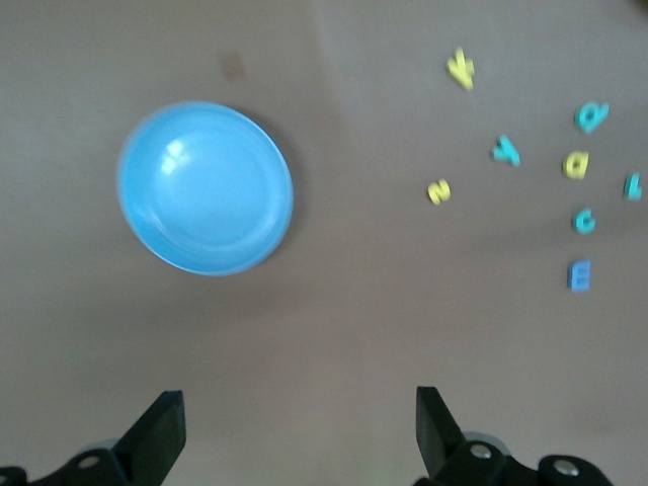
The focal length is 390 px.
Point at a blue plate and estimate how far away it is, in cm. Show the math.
Location: (206, 186)
Edge pixels: (140, 124), (270, 254)
Size in the image = √((270 − 140)² + (254 − 124)²) = 184 px
Physical size ≈ 20.3 cm
Depth = focal length × physical size / size in the image = 390 × 20.3 / 184 = 43.0 cm
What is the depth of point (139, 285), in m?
0.506
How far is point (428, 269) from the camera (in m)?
0.504
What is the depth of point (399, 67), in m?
0.439
